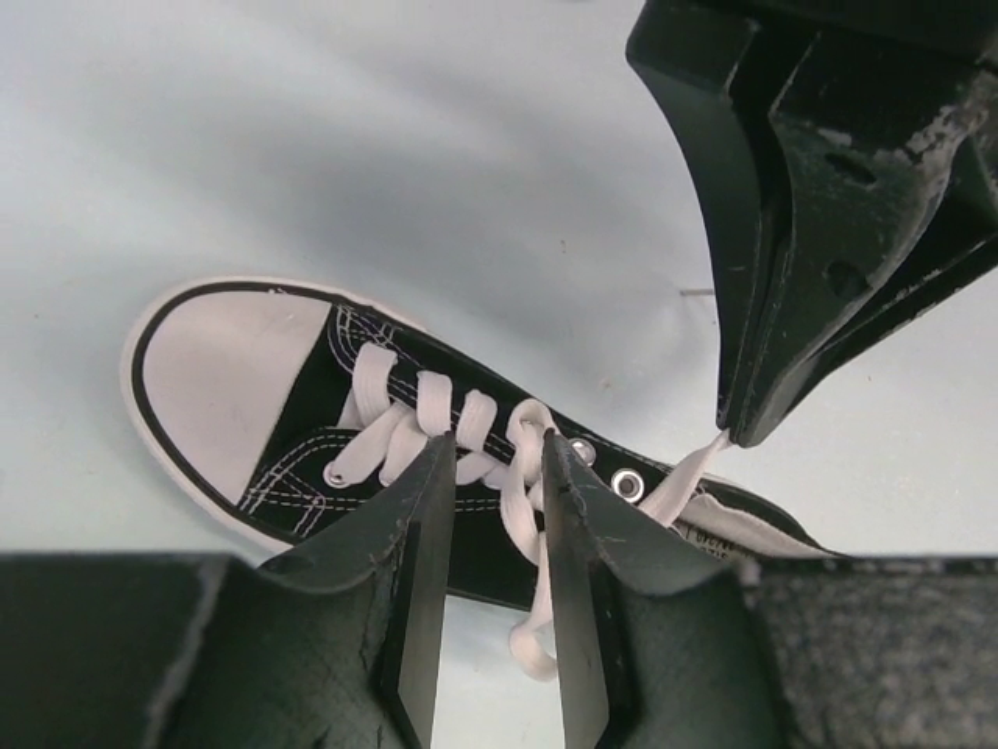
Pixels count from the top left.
left or right of the gripper, the sneaker?
Answer:
left
Would the sneaker remain out ahead of the end effector after it moves 0.8 inches forward? (Y/N)
Answer:
Y
